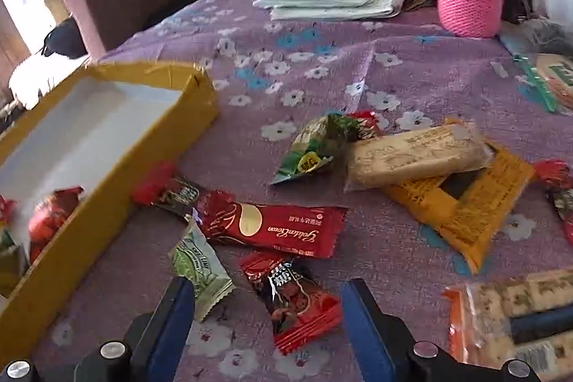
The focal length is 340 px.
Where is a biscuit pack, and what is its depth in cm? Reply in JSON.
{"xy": [415, 155], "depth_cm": 17.6}
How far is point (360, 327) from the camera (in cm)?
9.2
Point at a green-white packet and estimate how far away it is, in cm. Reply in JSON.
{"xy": [201, 265], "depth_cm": 17.6}
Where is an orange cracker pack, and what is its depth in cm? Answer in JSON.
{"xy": [541, 320], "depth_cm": 11.1}
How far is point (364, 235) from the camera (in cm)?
18.5
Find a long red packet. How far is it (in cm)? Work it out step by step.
Pixel: (273, 229)
Edge pixels: (269, 250), (272, 204)
Apparent size = √((272 - 269)² + (250 - 204)²) = 46 px
Real size ≈ 2.7 cm
Distance = focal length · real size / apparent size = 340 · 2.7 / 46 = 20.0 cm
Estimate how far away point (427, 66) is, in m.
0.266
